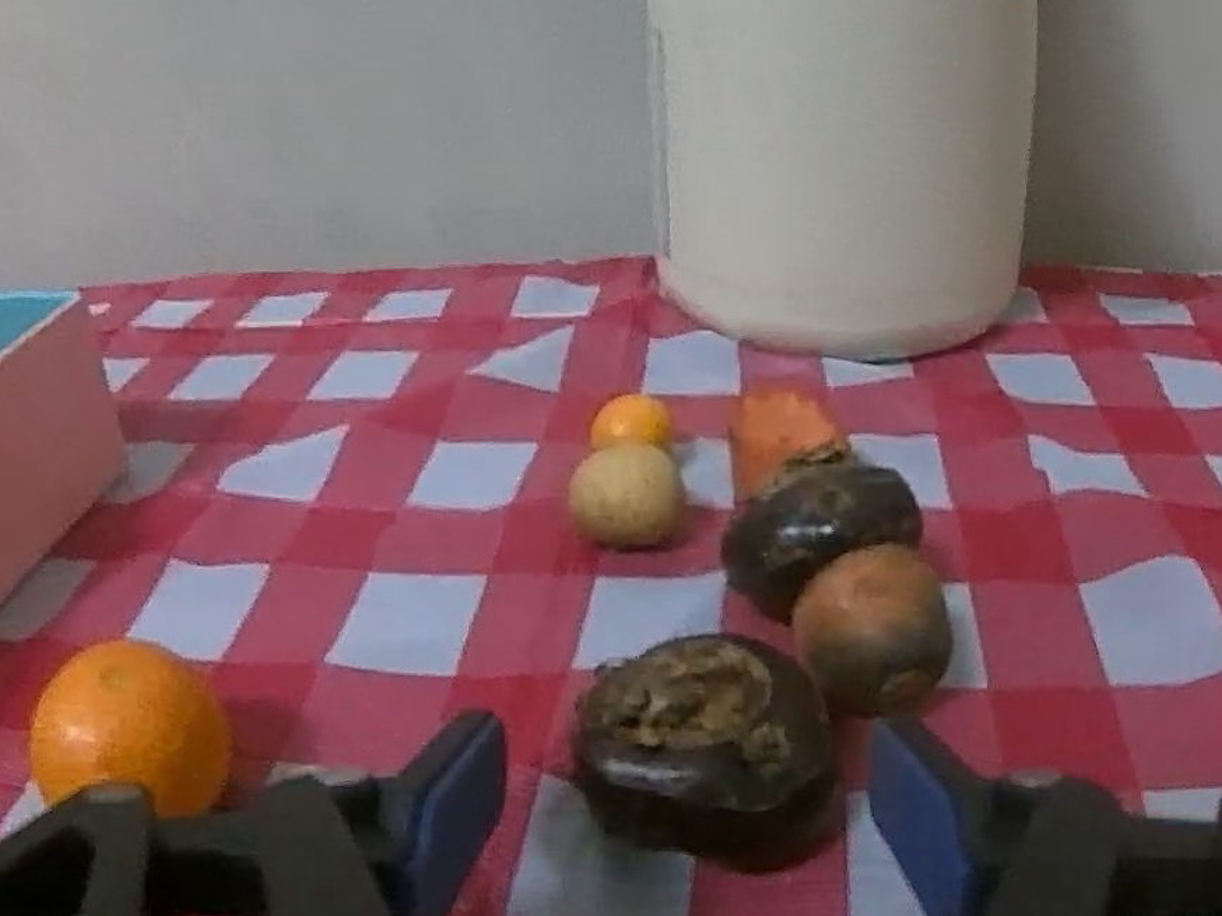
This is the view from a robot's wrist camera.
distance from camera to the dark fruit seen at (x=698, y=744)	0.16 meters
the brown fruit seen at (x=868, y=618) range from camera	0.19 meters
Distance (the brown fruit seen at (x=868, y=618), the dark fruit seen at (x=698, y=744))	0.04 meters
the dark fruit seen at (x=698, y=744) grasp width	0.04 meters
